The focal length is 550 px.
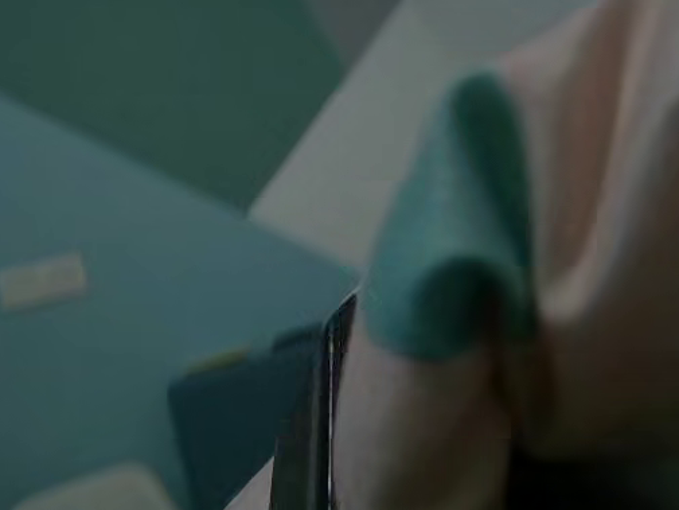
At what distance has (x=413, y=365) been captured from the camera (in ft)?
0.197

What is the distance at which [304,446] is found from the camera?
7.0 centimetres

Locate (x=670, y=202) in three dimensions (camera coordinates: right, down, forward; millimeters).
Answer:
(34, -5, 56)

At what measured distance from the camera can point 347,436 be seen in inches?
2.58

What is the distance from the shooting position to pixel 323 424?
71 mm

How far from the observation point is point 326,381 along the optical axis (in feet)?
0.249

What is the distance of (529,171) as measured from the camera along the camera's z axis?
61 millimetres

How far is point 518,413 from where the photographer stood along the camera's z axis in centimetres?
6.4

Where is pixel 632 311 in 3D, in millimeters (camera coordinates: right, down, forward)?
(32, 6, 59)

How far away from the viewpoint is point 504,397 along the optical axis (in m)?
0.063

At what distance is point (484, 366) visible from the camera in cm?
6.0
